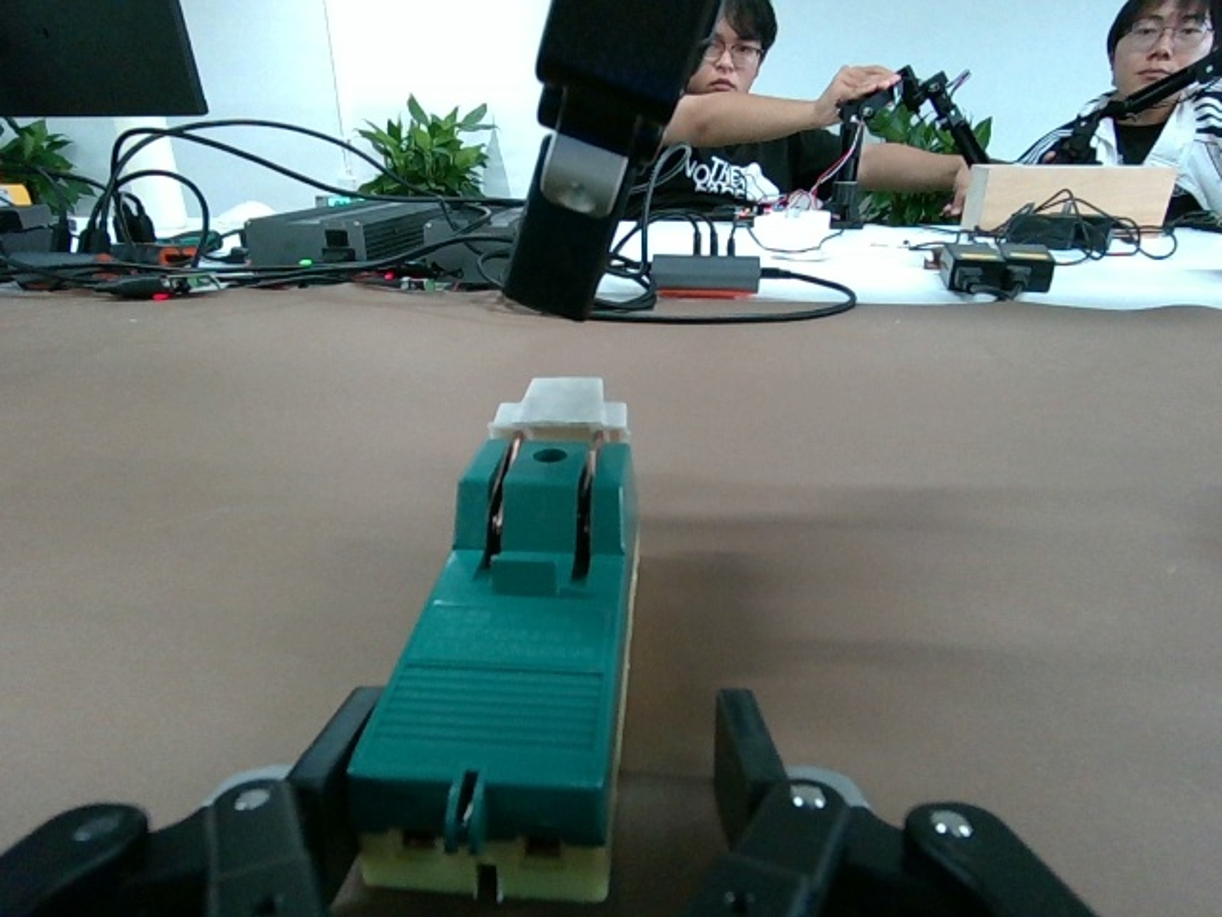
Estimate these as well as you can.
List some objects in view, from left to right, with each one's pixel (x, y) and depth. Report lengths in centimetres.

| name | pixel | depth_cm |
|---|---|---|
| black computer monitor | [58, 58] | 72.8 |
| gray electronic box | [367, 230] | 69.0 |
| gray electronic box | [499, 234] | 65.5 |
| black power adapter | [967, 268] | 68.3 |
| black power adapter | [1030, 268] | 68.4 |

